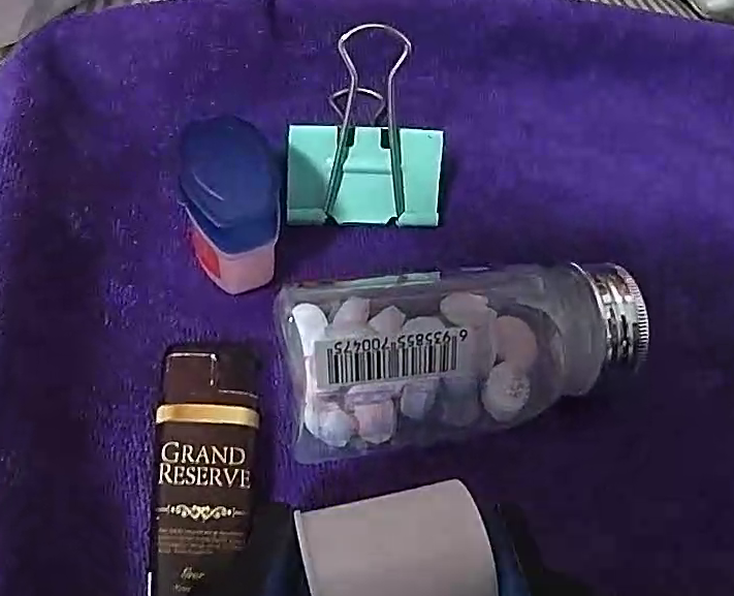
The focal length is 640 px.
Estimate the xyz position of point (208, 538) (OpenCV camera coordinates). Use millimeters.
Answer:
(-32, 48, 118)

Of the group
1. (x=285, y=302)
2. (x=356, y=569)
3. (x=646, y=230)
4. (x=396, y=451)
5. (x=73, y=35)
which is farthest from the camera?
(x=646, y=230)

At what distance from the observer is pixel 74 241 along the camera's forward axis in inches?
5.82

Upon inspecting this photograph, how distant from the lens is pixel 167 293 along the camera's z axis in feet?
0.508

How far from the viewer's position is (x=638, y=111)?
0.211m

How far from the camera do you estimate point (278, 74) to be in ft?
0.593

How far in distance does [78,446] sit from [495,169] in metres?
0.139

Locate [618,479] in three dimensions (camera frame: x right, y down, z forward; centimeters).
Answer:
(6.2, 4.4, 14.3)

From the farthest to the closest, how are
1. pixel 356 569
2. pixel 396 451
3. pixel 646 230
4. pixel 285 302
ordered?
1. pixel 646 230
2. pixel 396 451
3. pixel 285 302
4. pixel 356 569

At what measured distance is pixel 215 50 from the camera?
17.0 cm

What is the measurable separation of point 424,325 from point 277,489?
0.165 feet

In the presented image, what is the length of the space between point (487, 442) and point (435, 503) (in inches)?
1.87

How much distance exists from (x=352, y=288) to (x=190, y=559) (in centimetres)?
6.3

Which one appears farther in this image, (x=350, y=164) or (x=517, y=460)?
(x=350, y=164)

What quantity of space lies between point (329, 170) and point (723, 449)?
0.426ft

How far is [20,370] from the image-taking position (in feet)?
0.390

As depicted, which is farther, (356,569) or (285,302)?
(285,302)

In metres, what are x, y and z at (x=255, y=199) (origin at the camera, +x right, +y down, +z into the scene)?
(-0.024, -0.021, 0.132)

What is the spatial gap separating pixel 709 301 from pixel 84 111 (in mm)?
193

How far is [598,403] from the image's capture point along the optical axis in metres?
0.152

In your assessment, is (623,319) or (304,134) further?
(304,134)

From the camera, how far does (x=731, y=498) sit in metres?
0.142

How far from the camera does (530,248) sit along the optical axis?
17.5 centimetres
